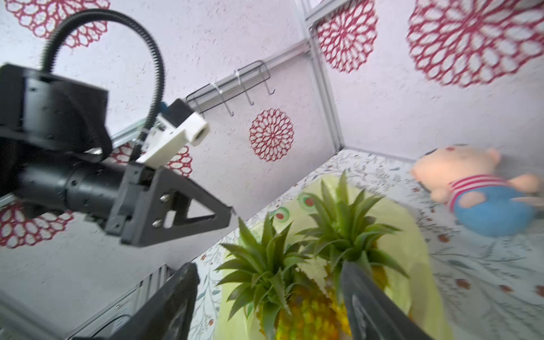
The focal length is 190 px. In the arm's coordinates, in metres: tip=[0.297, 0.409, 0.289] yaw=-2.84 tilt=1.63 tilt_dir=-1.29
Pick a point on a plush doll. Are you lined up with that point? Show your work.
Plush doll: at (490, 203)
Where the gripper would land if lowered straight down: below the picture
Offset right in the picture ≈ 0.262 m
Offset up in the picture ≈ 0.171 m
Picture right, in the arm's axes = (cos(yaw), sin(yaw)) = (cos(-2.84), sin(-2.84)) = (-0.955, -0.297)
Picture up, in the arm's axes = (-sin(yaw), cos(yaw)) = (0.297, -0.955)
Move = offset right * picture right + offset up * picture up = 0.262 * (-0.955, -0.297) + 0.171 * (0.297, -0.955) = (-0.199, -0.241) m
Target = tip + move = (0.297, 0.409) + (-0.199, -0.241) = (0.098, 0.168) m
Length of the move = sqrt((-0.199)^2 + (-0.241)^2) = 0.313 m
Lined up (within 0.02 m)? 0.313 >= 0.02, so no
